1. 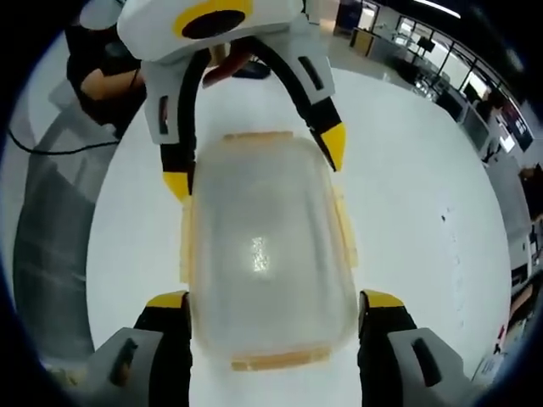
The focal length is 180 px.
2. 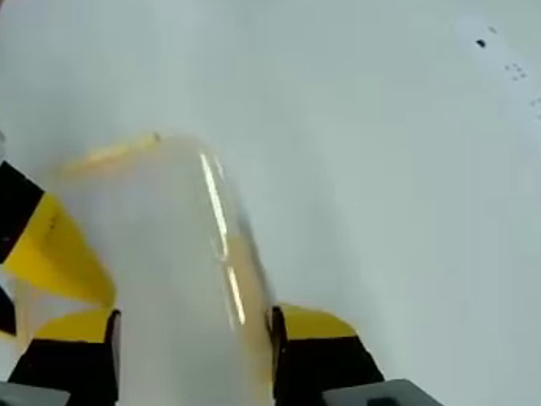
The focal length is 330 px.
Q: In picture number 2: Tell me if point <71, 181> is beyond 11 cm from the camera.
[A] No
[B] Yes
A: [B]
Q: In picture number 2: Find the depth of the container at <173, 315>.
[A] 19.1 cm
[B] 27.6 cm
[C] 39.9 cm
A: [A]
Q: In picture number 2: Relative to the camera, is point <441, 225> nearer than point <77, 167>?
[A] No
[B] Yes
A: [B]
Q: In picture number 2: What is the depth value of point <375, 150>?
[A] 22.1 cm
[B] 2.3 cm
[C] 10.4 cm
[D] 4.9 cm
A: [A]
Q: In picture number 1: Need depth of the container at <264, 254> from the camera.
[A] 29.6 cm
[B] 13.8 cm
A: [B]
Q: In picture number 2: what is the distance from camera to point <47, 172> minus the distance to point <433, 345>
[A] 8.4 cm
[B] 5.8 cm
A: [B]
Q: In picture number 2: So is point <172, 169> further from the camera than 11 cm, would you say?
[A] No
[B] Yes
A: [B]
